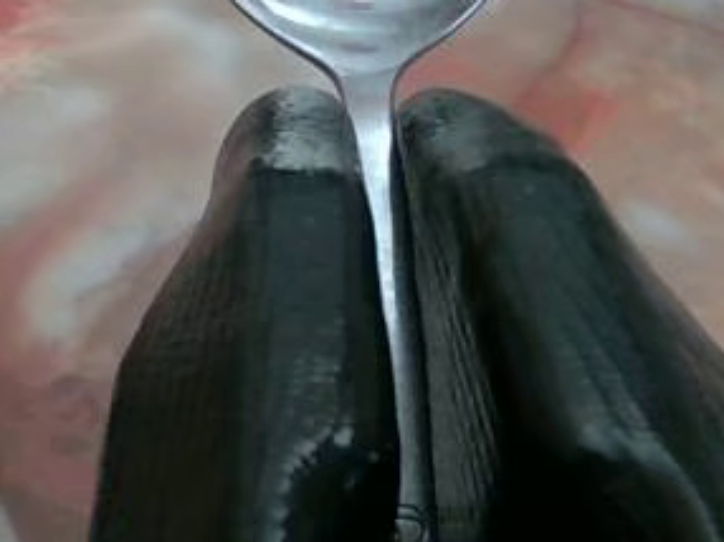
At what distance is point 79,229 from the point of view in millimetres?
162

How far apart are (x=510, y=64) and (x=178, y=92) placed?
69 mm

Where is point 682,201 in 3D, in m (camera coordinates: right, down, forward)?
(0.057, -0.013, 0.196)

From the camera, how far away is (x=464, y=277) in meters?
0.071

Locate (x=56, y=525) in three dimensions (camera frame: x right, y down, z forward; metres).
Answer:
(-0.040, 0.033, 0.131)

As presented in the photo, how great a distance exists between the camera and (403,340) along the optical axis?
82 mm

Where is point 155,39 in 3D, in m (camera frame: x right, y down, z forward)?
(-0.041, -0.046, 0.195)

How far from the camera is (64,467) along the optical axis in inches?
5.35

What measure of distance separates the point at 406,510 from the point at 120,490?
22 mm

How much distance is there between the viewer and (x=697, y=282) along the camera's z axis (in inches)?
7.26

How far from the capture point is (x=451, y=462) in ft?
0.233

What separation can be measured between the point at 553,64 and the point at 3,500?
0.140m

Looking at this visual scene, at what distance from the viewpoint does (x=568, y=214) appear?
2.85 inches

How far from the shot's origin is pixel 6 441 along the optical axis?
13.5 cm

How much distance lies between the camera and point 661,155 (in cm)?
20.3

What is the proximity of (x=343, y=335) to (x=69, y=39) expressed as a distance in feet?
0.484
